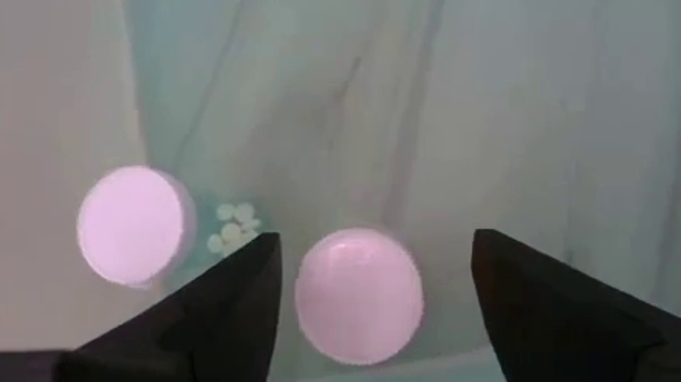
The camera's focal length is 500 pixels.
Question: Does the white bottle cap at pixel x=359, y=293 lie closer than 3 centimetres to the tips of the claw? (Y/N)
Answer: Y.

